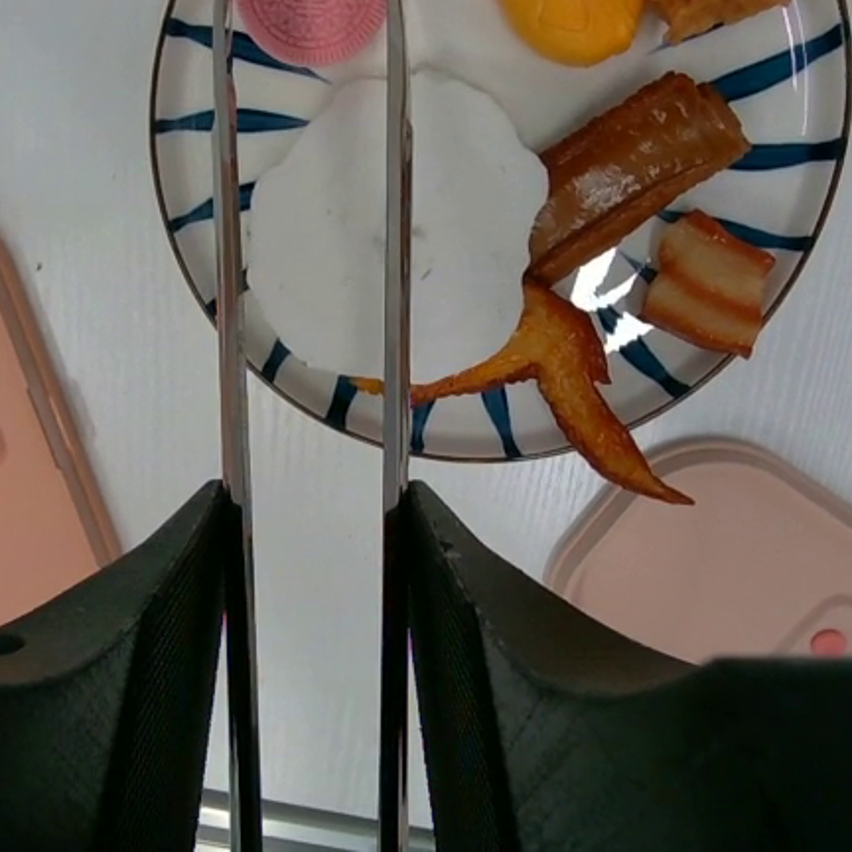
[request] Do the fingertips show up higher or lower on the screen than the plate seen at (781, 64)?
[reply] Lower
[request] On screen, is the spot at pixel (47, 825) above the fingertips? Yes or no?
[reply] No
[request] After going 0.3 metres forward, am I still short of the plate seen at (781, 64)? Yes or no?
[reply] No
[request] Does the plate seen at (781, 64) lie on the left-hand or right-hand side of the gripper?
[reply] Right
